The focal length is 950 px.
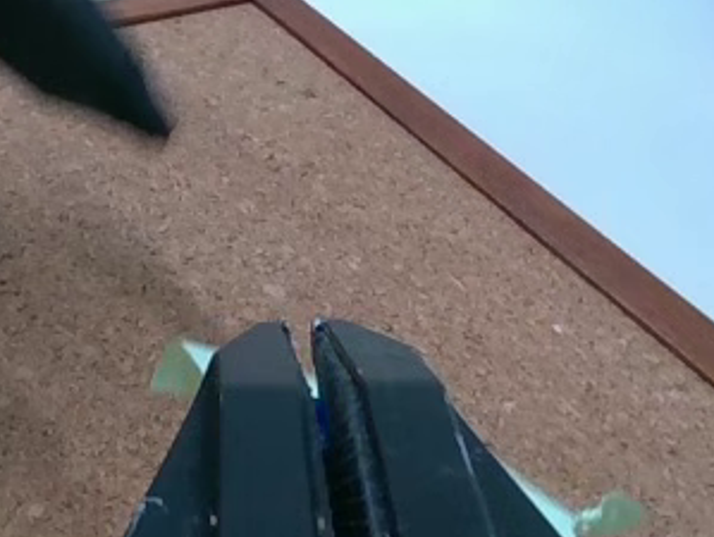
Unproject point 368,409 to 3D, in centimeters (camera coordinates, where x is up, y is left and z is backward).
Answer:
(-1.1, -0.1, -7.7)

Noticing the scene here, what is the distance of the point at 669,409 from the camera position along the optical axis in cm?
23.9

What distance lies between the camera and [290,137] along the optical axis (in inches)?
11.73

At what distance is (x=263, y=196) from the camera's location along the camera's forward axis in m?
0.273

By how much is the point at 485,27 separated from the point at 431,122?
101mm

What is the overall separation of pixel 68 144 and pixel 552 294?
146mm

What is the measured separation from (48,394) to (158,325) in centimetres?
3.4

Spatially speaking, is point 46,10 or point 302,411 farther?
point 46,10

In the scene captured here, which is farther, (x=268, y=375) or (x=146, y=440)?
(x=146, y=440)

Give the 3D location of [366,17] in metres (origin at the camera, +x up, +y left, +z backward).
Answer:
(0.102, -0.003, -0.388)

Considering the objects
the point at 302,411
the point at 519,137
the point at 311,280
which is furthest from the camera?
the point at 519,137

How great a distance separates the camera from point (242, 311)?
0.236 m

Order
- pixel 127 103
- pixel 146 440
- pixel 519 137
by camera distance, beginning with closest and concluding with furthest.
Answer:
pixel 127 103 < pixel 146 440 < pixel 519 137

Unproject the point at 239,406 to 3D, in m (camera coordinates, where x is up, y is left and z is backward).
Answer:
(-0.011, 0.009, -0.075)

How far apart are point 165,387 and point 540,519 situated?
0.153 metres

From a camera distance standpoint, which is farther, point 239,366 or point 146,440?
point 146,440

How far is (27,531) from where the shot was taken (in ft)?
0.583

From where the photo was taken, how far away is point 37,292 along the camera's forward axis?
227mm

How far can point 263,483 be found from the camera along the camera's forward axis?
0.221ft

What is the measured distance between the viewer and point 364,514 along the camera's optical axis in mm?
69

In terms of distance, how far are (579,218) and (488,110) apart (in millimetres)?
74

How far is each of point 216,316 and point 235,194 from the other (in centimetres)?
5.1

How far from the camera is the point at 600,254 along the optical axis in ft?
0.910
